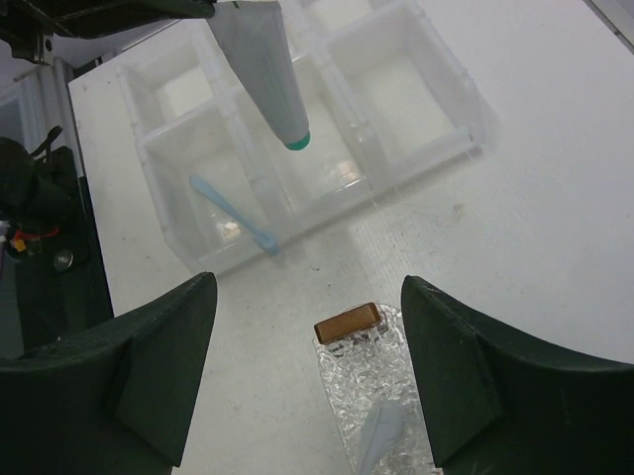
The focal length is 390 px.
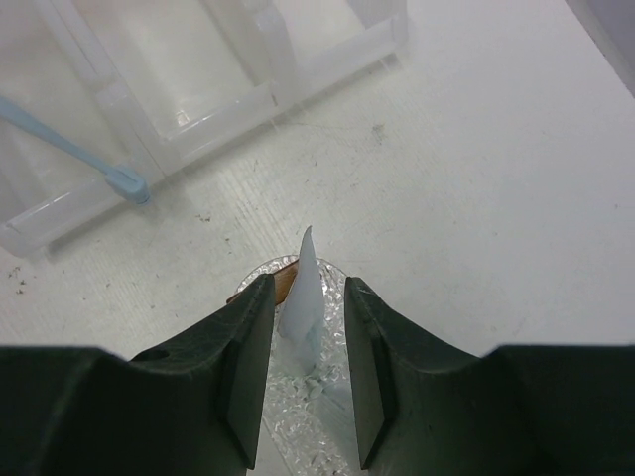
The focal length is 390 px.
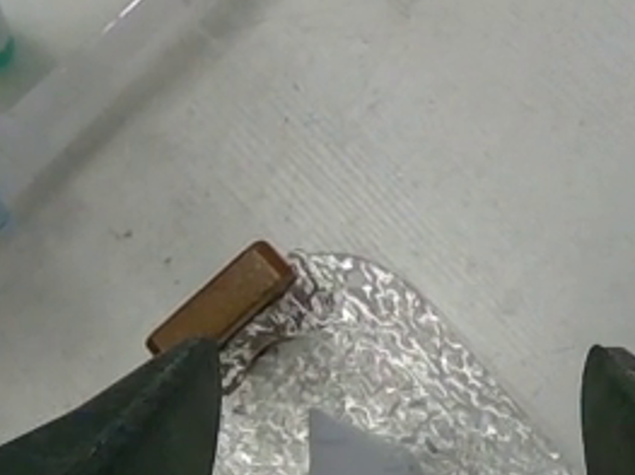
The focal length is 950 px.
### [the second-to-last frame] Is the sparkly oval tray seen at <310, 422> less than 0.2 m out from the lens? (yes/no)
No

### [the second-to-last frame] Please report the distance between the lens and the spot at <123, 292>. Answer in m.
Along the camera's viewing axis, the spot at <123, 292> is 0.311 m out.

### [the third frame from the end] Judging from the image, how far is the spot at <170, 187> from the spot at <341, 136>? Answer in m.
The actual distance between the spot at <170, 187> and the spot at <341, 136> is close to 0.221 m.

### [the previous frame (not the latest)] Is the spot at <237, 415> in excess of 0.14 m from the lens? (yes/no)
No

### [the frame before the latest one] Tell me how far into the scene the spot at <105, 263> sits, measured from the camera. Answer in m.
The z-distance from the camera to the spot at <105, 263> is 0.313 m.

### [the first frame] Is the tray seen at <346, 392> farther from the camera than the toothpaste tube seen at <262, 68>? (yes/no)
Yes

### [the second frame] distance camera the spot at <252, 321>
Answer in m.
The camera's distance to the spot at <252, 321> comes out to 0.098 m.

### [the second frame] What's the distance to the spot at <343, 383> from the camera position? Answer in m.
From the lens, the spot at <343, 383> is about 0.317 m away.

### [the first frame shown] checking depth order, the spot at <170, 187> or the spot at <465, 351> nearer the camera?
In the comparison between the spot at <170, 187> and the spot at <465, 351>, the closer to the camera is the spot at <465, 351>.

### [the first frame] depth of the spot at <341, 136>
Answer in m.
The spot at <341, 136> is at a depth of 0.492 m.

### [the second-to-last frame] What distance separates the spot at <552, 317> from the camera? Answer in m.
Measured from the camera, the spot at <552, 317> is 0.350 m away.

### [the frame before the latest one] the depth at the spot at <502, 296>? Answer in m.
The spot at <502, 296> is at a depth of 0.348 m.

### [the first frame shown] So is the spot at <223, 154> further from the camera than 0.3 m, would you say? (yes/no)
Yes

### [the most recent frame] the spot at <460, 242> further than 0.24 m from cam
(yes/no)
Yes

